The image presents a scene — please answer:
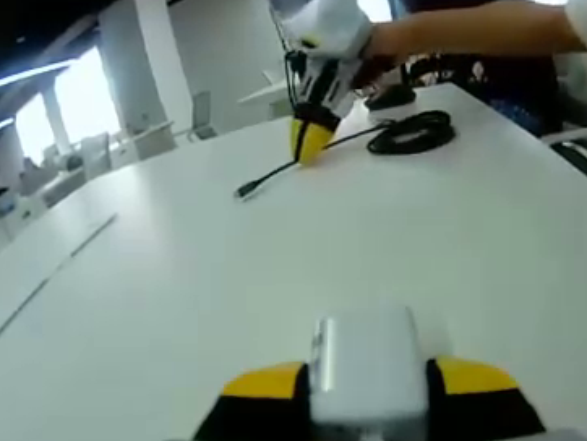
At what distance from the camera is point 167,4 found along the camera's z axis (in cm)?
436.9

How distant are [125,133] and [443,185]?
4.797 meters

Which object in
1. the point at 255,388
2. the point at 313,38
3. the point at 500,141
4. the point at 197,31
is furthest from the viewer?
the point at 197,31

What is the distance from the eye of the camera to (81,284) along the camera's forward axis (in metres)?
0.307

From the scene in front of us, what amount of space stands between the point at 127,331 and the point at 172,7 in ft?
18.575

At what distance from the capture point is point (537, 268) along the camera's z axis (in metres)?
0.139

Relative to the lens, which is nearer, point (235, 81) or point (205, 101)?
point (205, 101)

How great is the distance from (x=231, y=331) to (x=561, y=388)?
0.162 metres

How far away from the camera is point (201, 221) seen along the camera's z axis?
349 millimetres

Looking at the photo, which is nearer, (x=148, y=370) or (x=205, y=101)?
(x=148, y=370)

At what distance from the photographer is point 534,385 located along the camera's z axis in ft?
0.299

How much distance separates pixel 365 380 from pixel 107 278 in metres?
0.299

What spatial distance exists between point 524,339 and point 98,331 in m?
0.269

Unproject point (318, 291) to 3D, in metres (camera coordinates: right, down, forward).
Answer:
(0.013, 0.040, 0.190)

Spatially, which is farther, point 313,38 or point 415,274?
point 313,38

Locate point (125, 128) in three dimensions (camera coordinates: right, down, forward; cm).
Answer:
(-235.3, -118.8, 418.5)

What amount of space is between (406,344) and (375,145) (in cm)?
29.8

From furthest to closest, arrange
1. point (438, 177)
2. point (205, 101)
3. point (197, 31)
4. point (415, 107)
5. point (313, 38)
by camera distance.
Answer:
point (197, 31), point (205, 101), point (415, 107), point (313, 38), point (438, 177)

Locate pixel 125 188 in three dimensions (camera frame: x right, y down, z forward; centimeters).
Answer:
(-36.6, -6.2, 67.5)

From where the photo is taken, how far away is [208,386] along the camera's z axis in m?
0.150

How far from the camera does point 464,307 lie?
0.140m

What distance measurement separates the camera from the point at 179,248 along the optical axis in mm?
305

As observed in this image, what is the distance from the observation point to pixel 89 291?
0.942 feet
